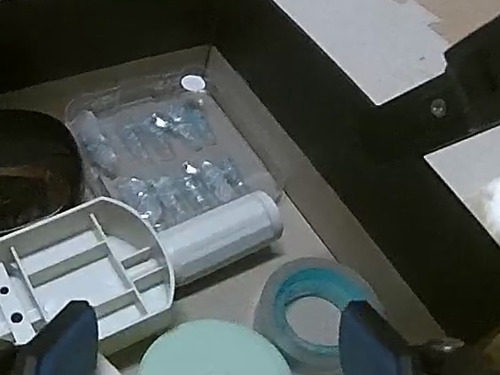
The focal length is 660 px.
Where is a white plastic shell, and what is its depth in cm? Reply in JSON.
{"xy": [72, 270], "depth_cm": 20.8}
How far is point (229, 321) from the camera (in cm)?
22.3
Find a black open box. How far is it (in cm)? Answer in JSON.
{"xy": [291, 42], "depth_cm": 23.8}
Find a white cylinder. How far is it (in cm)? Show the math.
Location: (221, 226)
Edges: (212, 209), (233, 261)
Size in the image = sqrt((233 - 212)^2 + (261 - 209)^2) = 56 px
Real size: about 1.9 cm
Distance from the camera = focal length * real size / size in the image = 660 * 1.9 / 56 = 22.4 cm
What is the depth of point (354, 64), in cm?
34.0
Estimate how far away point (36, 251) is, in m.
0.211
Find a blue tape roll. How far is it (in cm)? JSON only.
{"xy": [309, 314], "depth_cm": 22.8}
